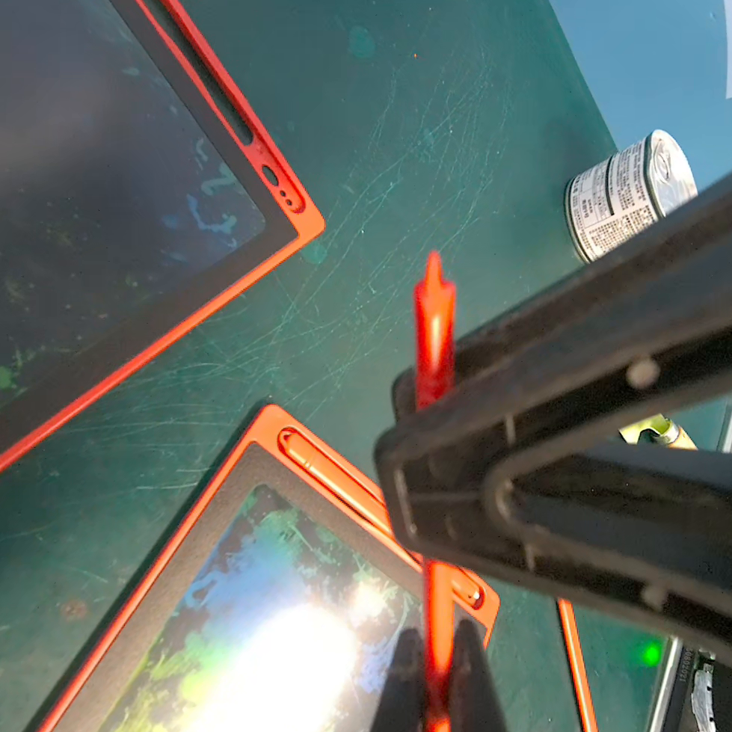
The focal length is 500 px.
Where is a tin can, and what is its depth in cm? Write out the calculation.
Location: (624, 194)
Opposite edges: (569, 227), (685, 157)
Apparent size = sqrt((685 - 569)^2 + (227 - 157)^2) = 135 px
Real size: about 8.8 cm
Depth = focal length * real size / apparent size = 500 * 8.8 / 135 = 32.6 cm
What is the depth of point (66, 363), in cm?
14.5
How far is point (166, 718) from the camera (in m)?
0.145
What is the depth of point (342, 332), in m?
0.208
